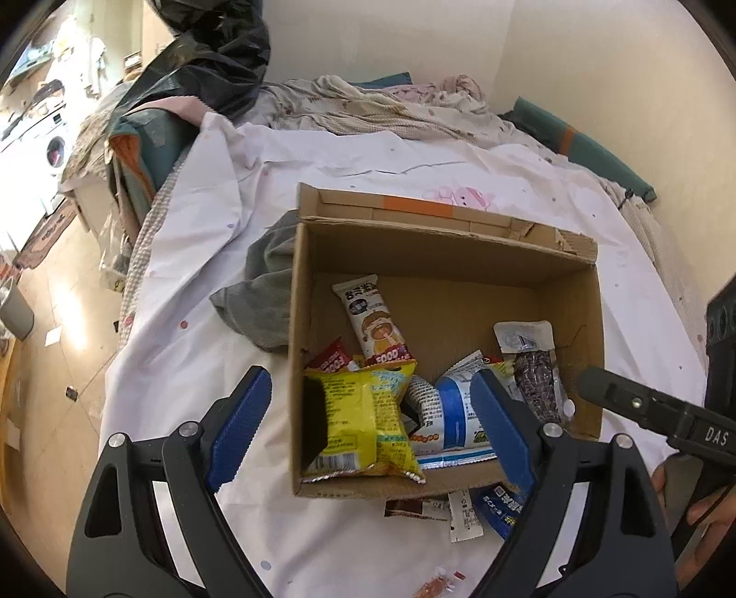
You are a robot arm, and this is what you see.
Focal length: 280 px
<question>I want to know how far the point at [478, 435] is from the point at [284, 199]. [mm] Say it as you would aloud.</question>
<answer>Four hundred twenty-two millimetres.</answer>
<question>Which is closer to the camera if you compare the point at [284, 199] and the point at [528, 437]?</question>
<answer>The point at [528, 437].</answer>
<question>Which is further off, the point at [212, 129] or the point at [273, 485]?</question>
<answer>The point at [212, 129].</answer>
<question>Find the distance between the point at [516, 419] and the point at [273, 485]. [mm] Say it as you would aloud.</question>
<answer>Two hundred twenty-three millimetres.</answer>
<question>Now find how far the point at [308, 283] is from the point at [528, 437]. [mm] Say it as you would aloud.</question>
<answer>One hundred ninety-one millimetres.</answer>
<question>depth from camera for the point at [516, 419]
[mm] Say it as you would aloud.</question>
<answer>Seventy-five millimetres.</answer>
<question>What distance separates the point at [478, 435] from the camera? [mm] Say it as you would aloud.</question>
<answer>One hundred ninety-four millimetres.</answer>
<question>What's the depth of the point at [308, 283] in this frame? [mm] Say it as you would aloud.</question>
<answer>Two hundred twenty-four millimetres.</answer>
